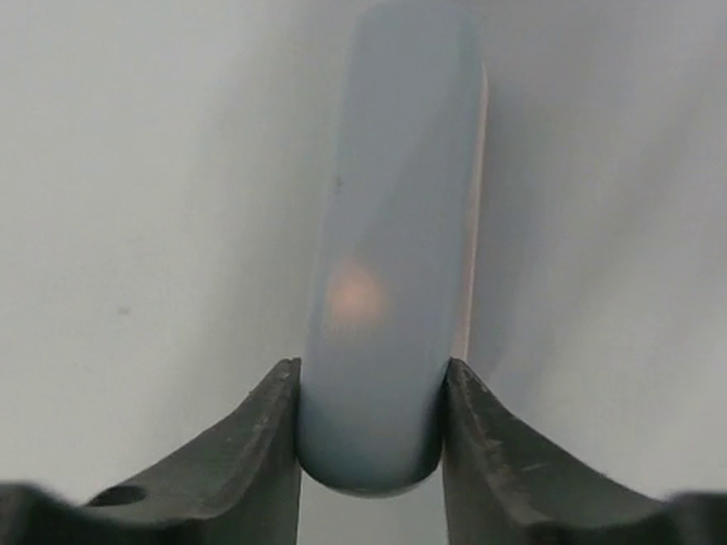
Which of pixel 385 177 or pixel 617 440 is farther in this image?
pixel 617 440

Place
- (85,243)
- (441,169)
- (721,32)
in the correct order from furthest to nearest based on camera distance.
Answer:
1. (85,243)
2. (721,32)
3. (441,169)

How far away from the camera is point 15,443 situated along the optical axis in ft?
0.614

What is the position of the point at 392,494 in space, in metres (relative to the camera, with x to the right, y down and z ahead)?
(0.006, 0.044, 0.125)

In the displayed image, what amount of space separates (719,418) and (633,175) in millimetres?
67

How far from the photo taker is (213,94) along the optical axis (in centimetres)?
17.5

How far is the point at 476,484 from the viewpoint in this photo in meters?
0.090

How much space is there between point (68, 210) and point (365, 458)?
11.4 centimetres

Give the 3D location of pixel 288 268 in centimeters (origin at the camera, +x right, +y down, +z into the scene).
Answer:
(-2.0, -0.1, 17.5)

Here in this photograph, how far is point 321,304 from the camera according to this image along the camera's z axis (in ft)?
0.427

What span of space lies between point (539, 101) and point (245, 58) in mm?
78

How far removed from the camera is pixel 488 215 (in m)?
0.169

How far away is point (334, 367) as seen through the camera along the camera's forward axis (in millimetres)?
127

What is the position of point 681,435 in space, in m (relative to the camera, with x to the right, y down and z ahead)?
(0.083, 0.043, 0.165)

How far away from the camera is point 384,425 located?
12.4cm

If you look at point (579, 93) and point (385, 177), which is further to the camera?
point (579, 93)

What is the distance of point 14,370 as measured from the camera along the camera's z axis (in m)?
0.186

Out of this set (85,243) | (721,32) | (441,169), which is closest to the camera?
(441,169)

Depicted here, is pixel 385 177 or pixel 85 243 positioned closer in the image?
pixel 385 177

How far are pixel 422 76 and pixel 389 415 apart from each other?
2.76 inches

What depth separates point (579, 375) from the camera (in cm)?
16.7

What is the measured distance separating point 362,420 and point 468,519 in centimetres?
3.2

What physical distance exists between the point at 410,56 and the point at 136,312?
102 mm
